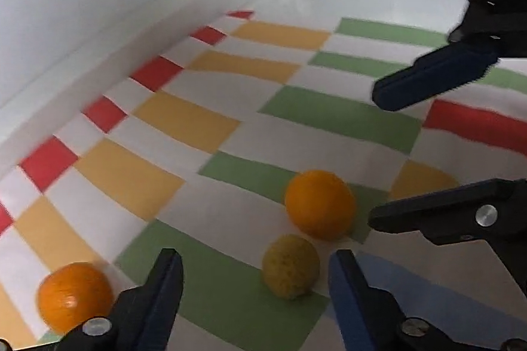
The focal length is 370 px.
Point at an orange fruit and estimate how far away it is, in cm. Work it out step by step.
Position in the image: (320, 202)
Opposite edges: (285, 195), (355, 213)
Size in pixels = √((355 - 285)² + (213 - 195)²) = 72 px
Physical size ≈ 3.5 cm
Distance = focal length × physical size / size in pixels = 370 × 3.5 / 72 = 18.0 cm
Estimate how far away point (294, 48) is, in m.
0.335
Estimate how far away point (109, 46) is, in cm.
32.1
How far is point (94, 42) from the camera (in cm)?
31.3
